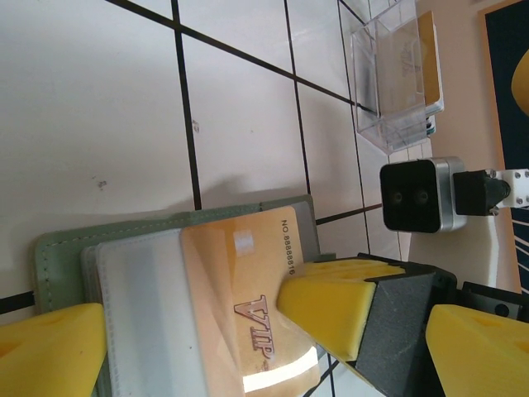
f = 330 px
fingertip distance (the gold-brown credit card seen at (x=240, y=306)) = 45 mm.
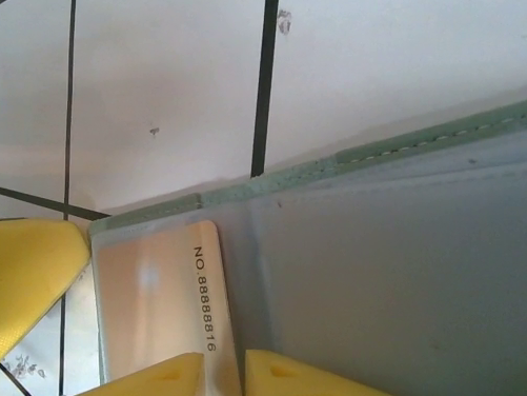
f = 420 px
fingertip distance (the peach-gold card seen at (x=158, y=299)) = 32 mm.
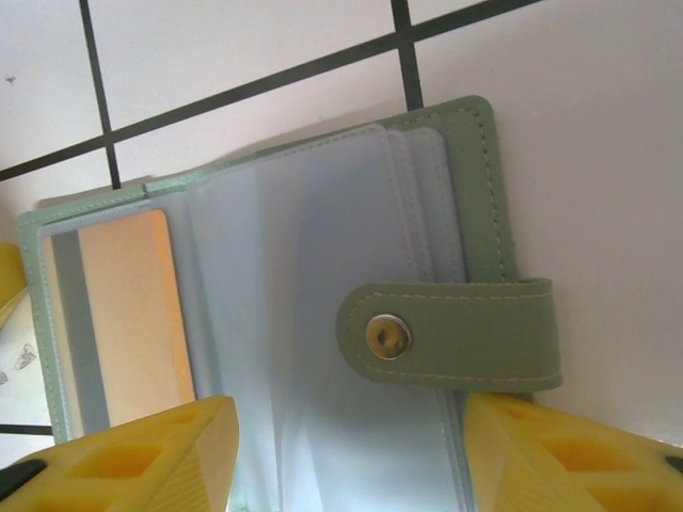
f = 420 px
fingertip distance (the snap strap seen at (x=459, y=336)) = 31 mm.
